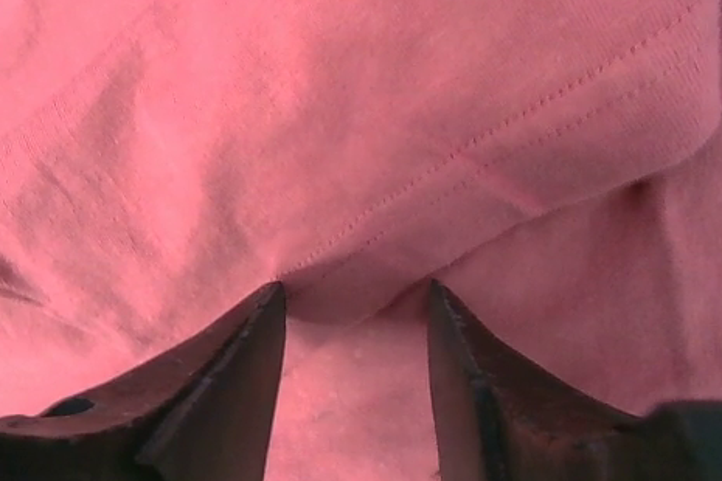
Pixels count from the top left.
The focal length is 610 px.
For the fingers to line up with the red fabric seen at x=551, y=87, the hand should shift 3.8 cm right.
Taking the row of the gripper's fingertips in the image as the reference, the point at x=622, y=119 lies above it.
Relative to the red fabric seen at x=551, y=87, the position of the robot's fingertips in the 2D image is lower.
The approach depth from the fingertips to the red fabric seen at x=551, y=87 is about 1.1 cm.
